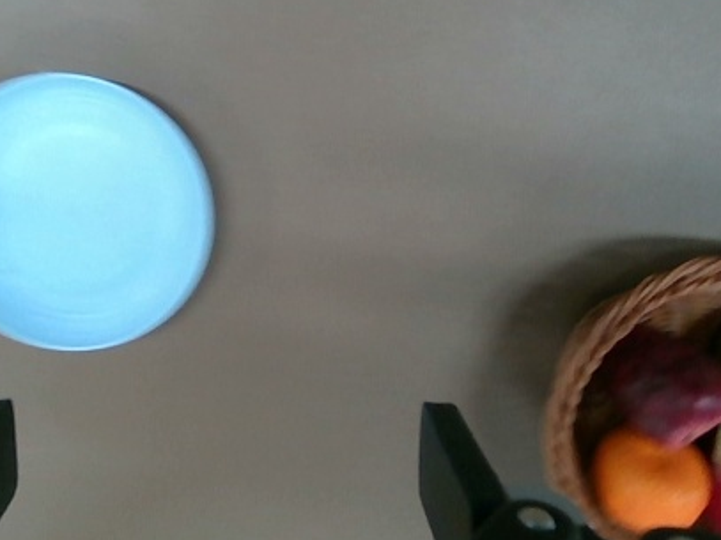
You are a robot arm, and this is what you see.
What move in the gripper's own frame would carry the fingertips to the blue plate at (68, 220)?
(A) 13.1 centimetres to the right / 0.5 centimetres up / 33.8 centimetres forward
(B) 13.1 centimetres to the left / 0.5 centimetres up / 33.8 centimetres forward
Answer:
(B)
